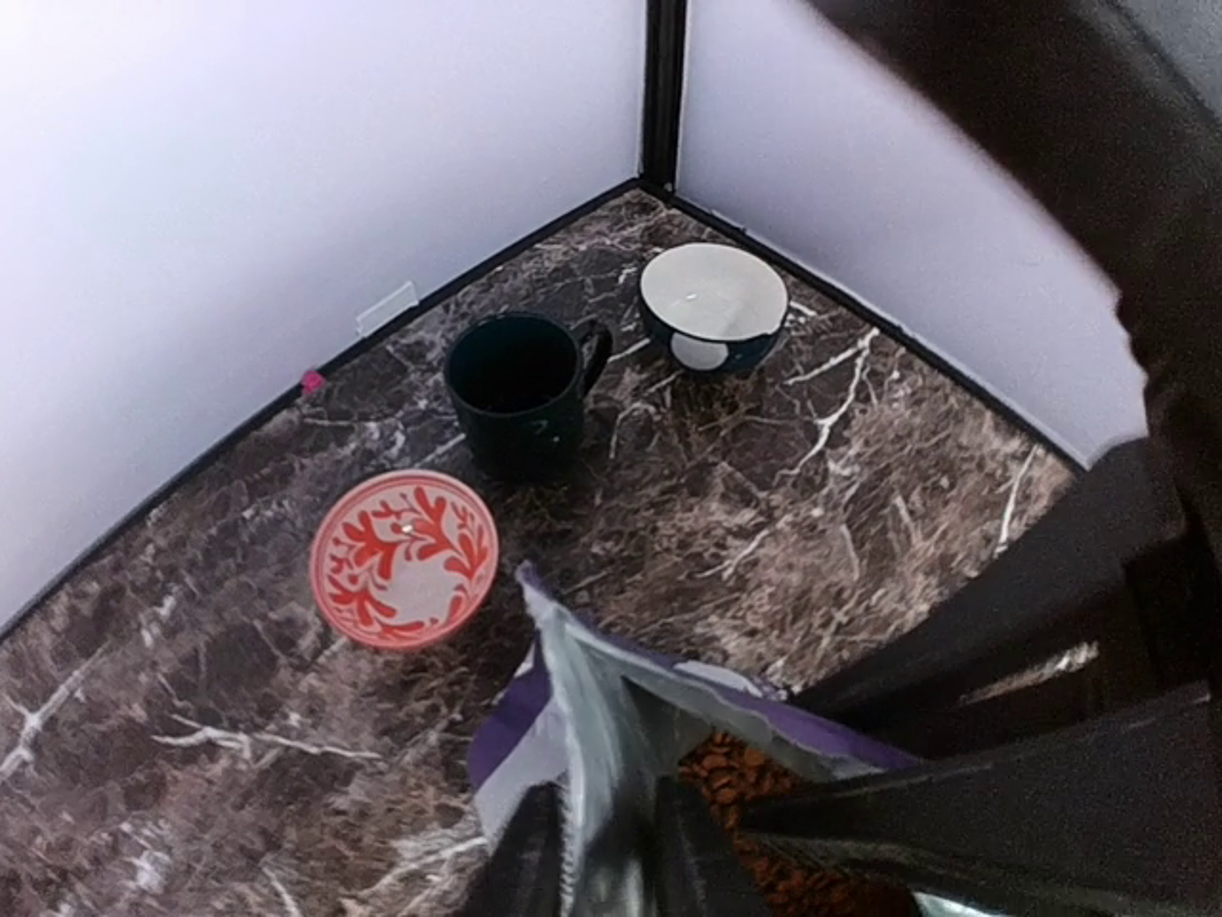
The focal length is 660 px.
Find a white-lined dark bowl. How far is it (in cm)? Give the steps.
Location: (711, 304)
Edge pixels: (640, 308), (789, 308)
Apparent size = 789 − 640 = 149 px
True size ≈ 11.1 cm
Depth = focal length × true size / apparent size = 660 × 11.1 / 149 = 49.2 cm
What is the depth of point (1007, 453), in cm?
46.0
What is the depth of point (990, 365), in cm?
54.6
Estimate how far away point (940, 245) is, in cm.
51.4
